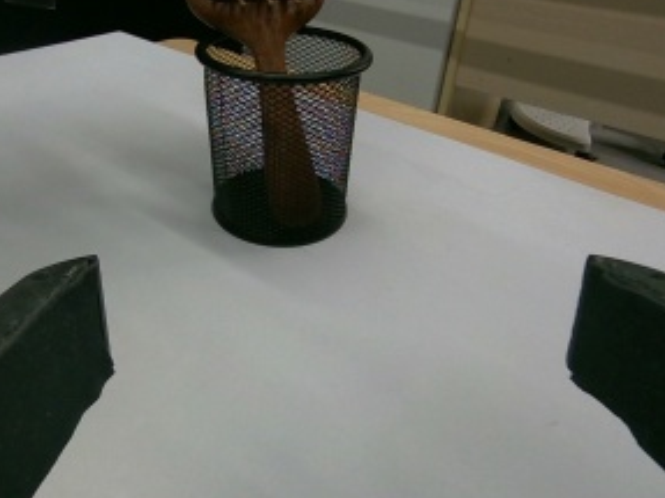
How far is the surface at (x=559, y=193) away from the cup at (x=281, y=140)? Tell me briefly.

Looks like 0.219m.

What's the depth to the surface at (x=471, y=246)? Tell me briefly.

Looks like 0.301m.

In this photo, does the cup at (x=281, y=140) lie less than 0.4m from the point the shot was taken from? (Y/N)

Y.

